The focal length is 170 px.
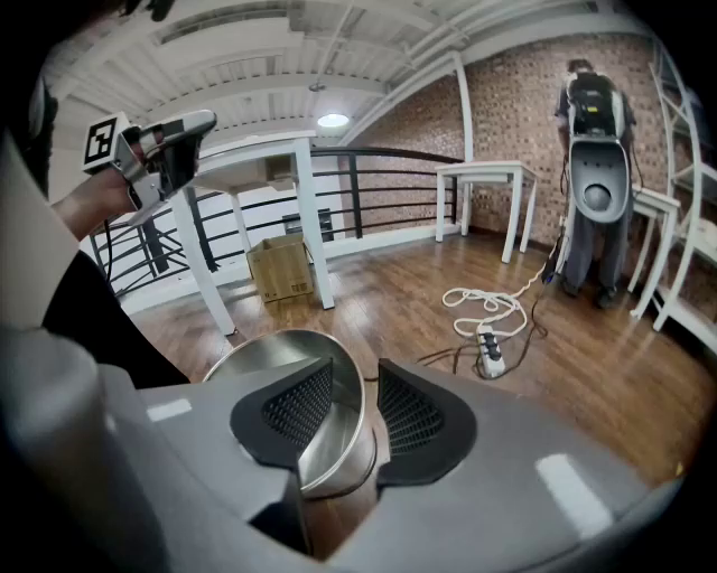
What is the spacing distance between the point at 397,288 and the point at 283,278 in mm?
665

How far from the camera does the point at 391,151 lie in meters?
1.53

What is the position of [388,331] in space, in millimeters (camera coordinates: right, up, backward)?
(129, -200, -668)

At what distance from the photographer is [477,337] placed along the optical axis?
0.55 meters

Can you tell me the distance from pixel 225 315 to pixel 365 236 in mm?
1519

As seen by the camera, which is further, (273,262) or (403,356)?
(273,262)

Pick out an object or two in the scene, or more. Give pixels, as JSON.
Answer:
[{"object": "wastebasket", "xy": [280, 362]}]

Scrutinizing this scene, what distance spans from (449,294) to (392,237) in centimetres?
117.3

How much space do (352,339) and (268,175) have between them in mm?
877

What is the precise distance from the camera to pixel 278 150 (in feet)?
1.61

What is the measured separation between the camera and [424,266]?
120.7 cm

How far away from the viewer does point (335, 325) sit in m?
0.74

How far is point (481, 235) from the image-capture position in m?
1.97

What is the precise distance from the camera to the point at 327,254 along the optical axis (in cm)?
165.6

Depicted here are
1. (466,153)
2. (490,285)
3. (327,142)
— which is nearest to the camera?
(490,285)

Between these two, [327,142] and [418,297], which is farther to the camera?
[327,142]

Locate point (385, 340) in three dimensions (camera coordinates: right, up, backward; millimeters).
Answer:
(114, -224, -628)

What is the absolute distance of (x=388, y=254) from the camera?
5.063 ft
